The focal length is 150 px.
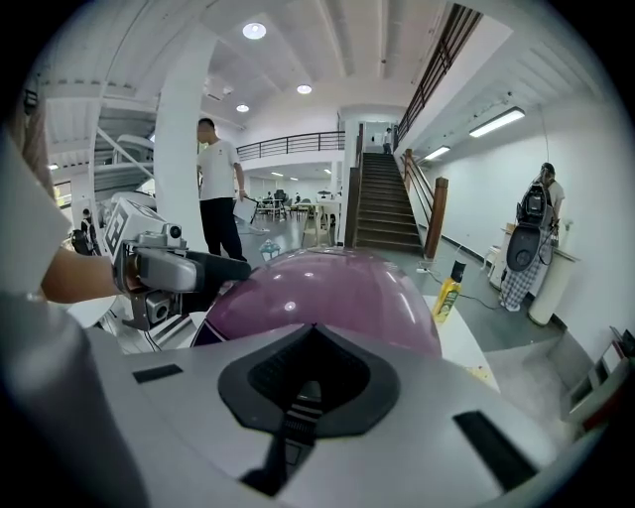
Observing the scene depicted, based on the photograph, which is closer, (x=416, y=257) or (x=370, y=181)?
(x=416, y=257)

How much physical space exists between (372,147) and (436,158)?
3676mm

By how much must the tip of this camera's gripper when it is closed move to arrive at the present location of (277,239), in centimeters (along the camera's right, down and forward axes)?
(-83.8, -30.8, 301.1)

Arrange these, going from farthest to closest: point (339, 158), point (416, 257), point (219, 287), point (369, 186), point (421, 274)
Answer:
1. point (339, 158)
2. point (369, 186)
3. point (416, 257)
4. point (421, 274)
5. point (219, 287)

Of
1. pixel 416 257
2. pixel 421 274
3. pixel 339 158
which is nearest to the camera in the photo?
pixel 421 274

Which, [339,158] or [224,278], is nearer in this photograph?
[224,278]

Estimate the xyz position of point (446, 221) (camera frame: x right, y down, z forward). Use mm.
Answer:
(3657, -841, 3399)

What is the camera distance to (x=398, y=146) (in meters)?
4.037

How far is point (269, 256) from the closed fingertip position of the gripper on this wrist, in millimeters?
440

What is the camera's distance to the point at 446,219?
3387 millimetres

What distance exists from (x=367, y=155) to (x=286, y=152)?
143.90 inches

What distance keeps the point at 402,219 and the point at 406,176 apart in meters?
1.659

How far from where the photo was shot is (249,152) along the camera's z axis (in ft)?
21.653

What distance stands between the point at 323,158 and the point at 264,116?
159.60 inches

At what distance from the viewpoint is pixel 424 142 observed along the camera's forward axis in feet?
8.920

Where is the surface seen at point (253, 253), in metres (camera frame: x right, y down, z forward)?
(-1.055, 0.032, 2.376)

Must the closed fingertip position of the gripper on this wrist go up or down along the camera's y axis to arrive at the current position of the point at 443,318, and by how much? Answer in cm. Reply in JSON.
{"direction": "down", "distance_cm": 16.3}

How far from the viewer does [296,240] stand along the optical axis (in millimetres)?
3047

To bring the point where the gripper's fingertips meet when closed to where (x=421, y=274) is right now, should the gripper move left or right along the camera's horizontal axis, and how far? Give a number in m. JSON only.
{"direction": "right", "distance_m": 1.340}

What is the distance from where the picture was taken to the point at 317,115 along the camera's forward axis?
5330mm

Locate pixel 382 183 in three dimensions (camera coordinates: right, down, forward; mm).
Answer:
(1777, -1864, 3675)

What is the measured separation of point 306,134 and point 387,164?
12.762 ft

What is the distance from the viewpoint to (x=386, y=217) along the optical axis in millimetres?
2865

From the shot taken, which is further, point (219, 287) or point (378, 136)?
point (378, 136)

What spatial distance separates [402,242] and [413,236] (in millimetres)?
266

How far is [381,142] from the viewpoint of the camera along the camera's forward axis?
6157 millimetres

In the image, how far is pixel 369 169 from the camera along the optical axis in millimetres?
4249
